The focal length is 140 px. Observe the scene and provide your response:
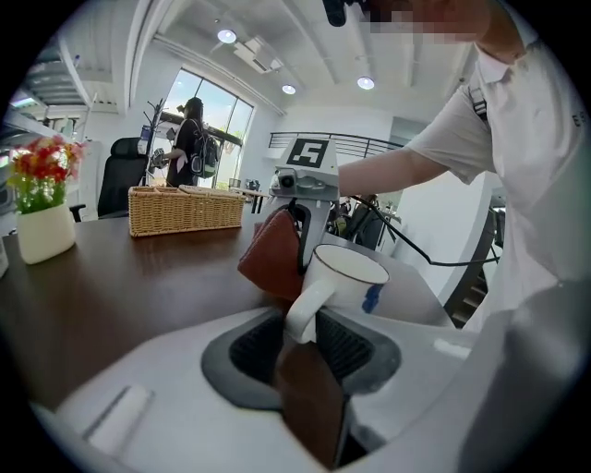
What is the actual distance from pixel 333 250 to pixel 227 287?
0.510 ft

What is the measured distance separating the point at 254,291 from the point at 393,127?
21.098 feet

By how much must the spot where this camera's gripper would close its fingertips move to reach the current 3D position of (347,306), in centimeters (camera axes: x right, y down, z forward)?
(3.6, 0.7, -0.1)

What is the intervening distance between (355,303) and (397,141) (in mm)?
6133

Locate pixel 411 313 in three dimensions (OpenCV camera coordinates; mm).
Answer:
(232, 157, 211)

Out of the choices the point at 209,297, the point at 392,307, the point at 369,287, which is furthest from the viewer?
the point at 392,307

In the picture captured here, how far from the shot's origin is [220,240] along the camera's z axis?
1.032 feet

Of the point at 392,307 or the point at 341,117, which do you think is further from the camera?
the point at 341,117

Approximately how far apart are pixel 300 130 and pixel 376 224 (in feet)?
18.862

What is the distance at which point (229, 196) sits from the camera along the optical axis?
0.377 meters

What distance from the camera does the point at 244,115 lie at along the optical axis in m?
4.897

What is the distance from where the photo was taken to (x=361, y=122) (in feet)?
13.527

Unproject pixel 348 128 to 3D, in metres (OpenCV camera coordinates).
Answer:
(2.013, -4.161, 4.417)

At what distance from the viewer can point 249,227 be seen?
0.474 metres

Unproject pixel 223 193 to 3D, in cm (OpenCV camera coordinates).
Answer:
(-22.1, -12.8, 37.9)

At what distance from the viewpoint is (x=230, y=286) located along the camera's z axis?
185mm

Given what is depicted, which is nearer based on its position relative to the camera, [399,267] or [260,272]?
[260,272]

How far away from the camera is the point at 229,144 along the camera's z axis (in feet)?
16.973

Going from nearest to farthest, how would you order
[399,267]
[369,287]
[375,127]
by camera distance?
[369,287] → [399,267] → [375,127]

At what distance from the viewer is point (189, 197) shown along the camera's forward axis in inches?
10.94

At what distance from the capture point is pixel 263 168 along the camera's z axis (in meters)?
6.622

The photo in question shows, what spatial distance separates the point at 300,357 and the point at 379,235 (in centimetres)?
255.9

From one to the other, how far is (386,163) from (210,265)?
408mm

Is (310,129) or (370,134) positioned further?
(310,129)

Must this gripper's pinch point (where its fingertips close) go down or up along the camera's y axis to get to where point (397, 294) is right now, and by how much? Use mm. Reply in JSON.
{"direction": "down", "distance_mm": 87}

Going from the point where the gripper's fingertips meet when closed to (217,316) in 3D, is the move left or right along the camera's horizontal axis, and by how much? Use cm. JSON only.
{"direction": "left", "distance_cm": 9.8}

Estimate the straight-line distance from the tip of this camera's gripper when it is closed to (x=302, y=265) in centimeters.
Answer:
4.7
